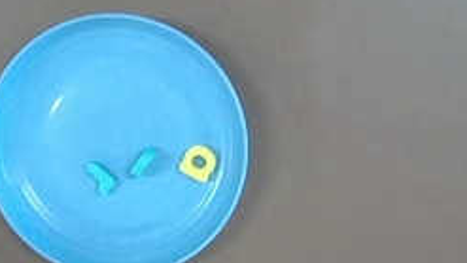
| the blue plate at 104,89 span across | 7.8 in. |
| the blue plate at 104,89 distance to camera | 21.9 in. |
